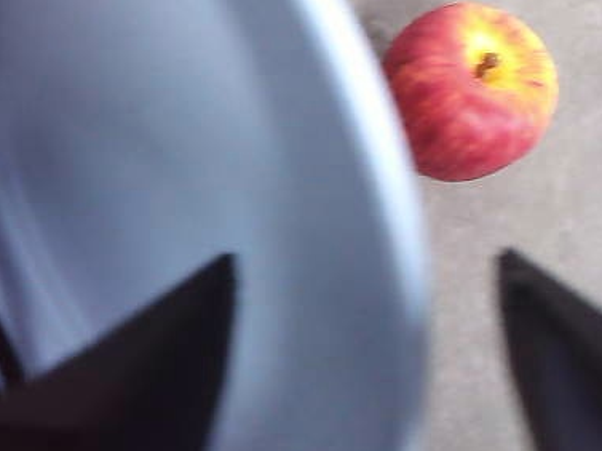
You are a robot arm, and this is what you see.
I'd like to know the width of the apple. No need to be exact. -> ~3 in
What's the distance from my viewpoint to the apple? No need to be exact. -> ~11 in
